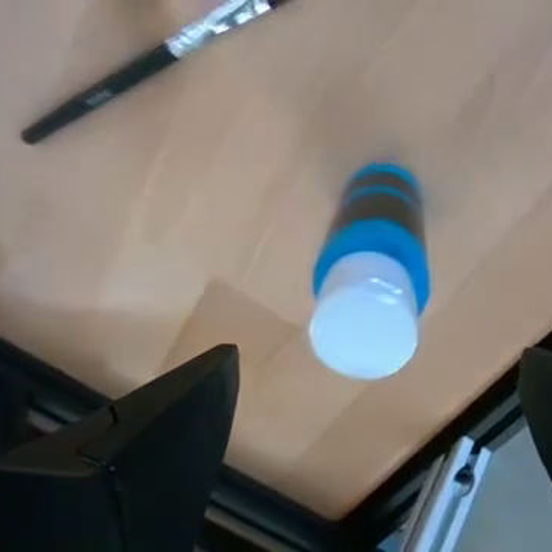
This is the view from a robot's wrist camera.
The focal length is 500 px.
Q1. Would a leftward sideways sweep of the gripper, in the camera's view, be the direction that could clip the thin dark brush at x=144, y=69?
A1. yes

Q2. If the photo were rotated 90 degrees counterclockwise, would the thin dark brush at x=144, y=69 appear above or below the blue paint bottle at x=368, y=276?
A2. below

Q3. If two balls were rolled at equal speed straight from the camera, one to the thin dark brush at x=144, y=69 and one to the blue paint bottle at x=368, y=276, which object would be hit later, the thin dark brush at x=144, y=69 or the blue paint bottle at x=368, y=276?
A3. the thin dark brush

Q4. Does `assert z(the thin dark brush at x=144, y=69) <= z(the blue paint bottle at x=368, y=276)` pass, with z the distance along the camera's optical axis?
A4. no

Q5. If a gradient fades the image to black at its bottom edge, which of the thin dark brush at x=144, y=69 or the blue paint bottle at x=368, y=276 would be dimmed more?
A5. the blue paint bottle

